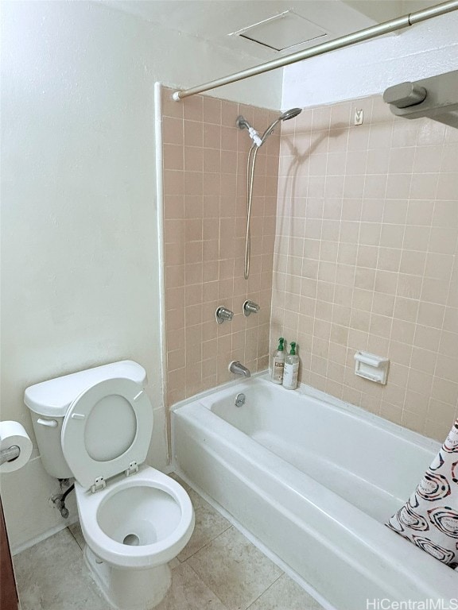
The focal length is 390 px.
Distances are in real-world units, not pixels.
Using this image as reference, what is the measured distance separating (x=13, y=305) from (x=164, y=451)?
107cm

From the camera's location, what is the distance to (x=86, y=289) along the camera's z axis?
161 centimetres

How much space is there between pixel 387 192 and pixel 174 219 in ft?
3.19

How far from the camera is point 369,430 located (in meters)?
1.94

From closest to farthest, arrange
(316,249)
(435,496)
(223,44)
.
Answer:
(435,496) < (223,44) < (316,249)

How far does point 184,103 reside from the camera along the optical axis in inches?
67.8

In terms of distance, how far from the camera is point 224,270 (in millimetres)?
2066

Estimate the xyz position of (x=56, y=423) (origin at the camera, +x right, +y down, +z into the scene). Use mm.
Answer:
(-631, 434, 1440)

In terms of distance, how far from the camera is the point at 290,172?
2143mm

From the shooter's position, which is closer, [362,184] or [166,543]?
[166,543]

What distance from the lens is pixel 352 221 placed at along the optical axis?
6.31ft

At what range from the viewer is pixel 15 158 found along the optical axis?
53.1 inches

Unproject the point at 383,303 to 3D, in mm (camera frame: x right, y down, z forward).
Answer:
(732, -6, 1866)

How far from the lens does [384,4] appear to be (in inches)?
59.9

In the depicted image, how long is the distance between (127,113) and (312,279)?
3.95 ft

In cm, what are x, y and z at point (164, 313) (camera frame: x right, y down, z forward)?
(-31, 4, 187)

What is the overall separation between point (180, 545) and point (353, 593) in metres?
0.58

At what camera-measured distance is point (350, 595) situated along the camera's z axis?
1303mm

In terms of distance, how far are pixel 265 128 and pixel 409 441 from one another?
5.54 feet

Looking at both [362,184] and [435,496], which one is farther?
[362,184]

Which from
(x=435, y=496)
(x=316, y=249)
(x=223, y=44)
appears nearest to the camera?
(x=435, y=496)

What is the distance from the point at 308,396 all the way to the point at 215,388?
1.70 ft

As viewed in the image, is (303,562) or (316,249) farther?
(316,249)
